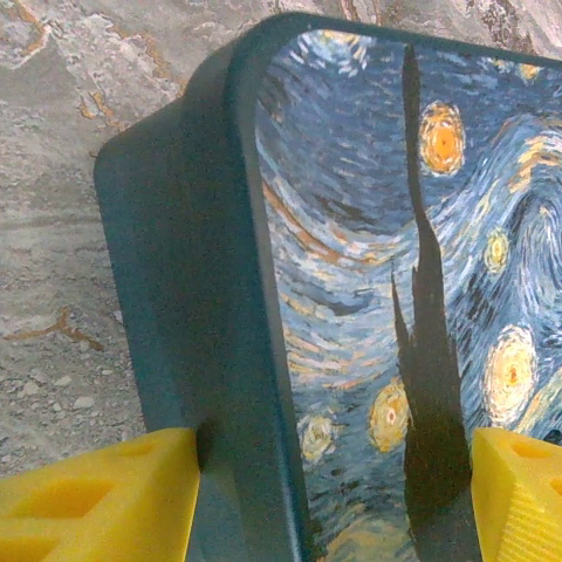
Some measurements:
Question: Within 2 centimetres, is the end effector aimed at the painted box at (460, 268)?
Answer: no

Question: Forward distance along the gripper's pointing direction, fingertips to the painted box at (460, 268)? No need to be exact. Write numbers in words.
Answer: one centimetre

